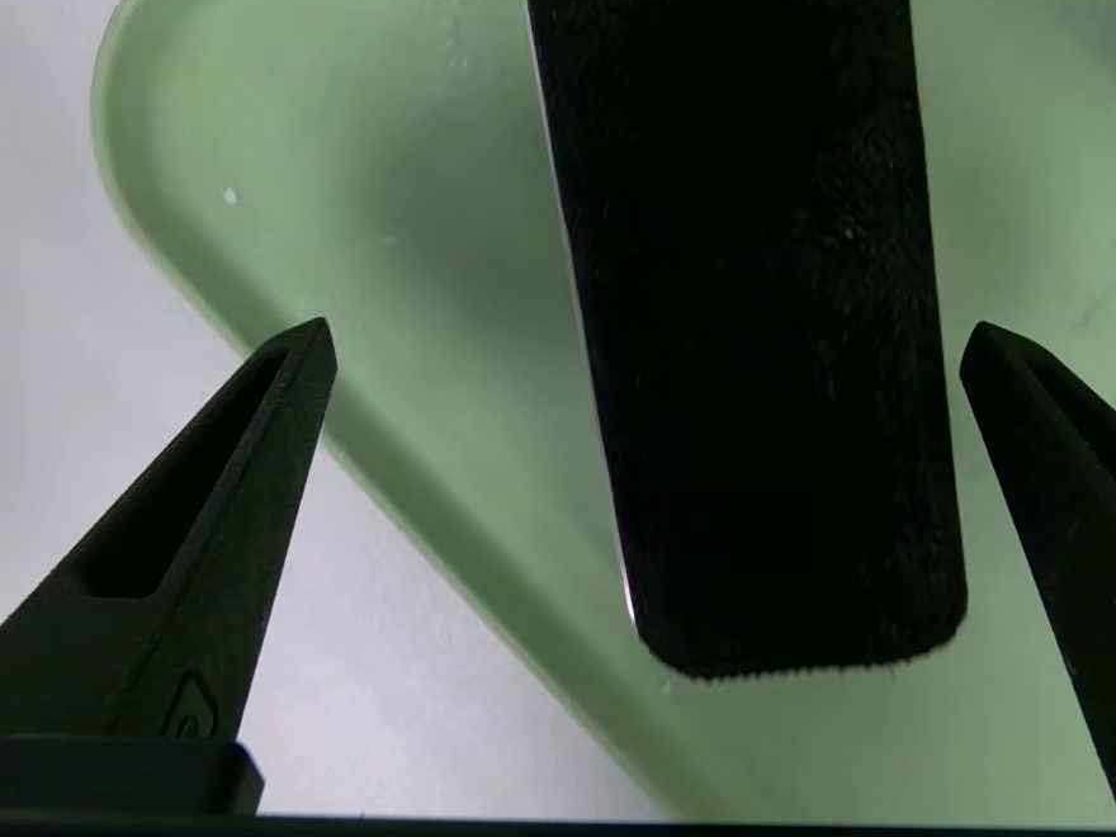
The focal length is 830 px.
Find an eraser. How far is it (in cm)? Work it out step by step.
Position in the image: (757, 304)
Edge pixels: (578, 308), (935, 273)
Size in pixels = sqrt((935 - 578)^2 + (308 - 273)^2) = 359 px
Physical size ≈ 5.3 cm
Distance from the camera = focal length * physical size / size in pixels = 830 * 5.3 / 359 = 12.3 cm
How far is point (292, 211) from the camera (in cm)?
16.3
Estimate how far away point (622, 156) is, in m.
0.122
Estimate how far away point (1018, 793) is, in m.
0.170
